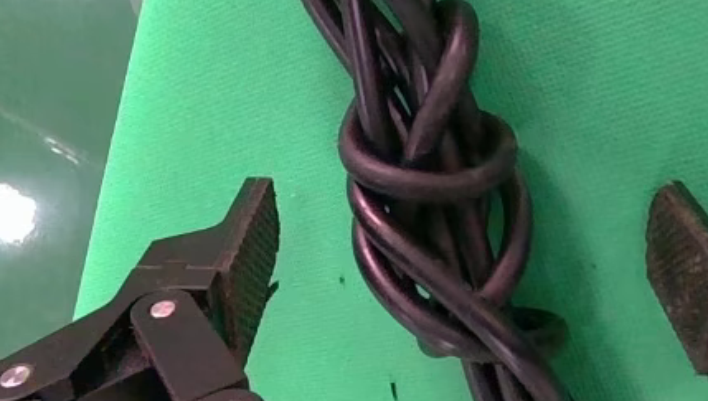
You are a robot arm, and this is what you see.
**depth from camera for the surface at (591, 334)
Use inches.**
7

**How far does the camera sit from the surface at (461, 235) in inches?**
6

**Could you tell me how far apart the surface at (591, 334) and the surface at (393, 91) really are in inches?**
3

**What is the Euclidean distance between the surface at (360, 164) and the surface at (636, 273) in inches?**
3

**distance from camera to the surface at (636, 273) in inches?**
6

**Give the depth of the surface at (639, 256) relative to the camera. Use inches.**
6

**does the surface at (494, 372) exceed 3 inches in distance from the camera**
yes

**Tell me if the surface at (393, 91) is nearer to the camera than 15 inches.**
yes

